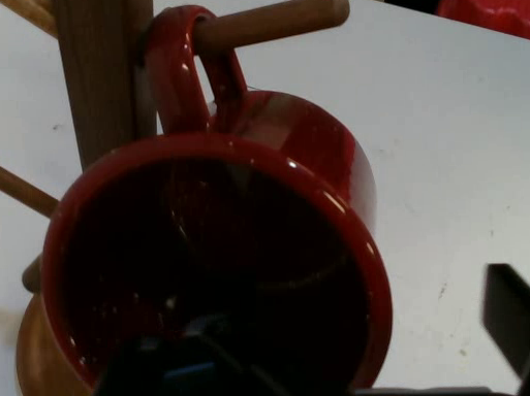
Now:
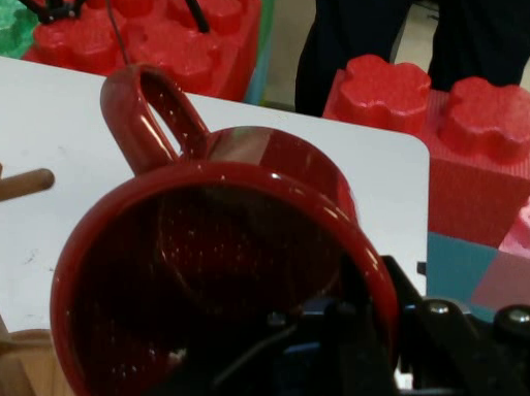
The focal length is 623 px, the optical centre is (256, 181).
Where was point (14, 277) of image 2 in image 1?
hidden
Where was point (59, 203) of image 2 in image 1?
hidden
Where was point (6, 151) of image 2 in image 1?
hidden
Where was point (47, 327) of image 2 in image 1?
hidden
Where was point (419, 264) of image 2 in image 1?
out of view
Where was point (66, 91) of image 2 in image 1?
out of view
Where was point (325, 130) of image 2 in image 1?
[458, 35]
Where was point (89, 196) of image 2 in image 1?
hidden
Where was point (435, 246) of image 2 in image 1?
out of view
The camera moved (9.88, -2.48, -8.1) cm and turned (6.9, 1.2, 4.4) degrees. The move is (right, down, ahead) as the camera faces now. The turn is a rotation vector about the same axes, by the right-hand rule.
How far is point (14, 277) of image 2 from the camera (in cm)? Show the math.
Same point in image 1: hidden, so can't triangulate
Depth ≈ 57.1 cm
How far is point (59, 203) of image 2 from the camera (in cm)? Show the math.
Same point in image 1: hidden, so can't triangulate
Depth ≈ 63.2 cm
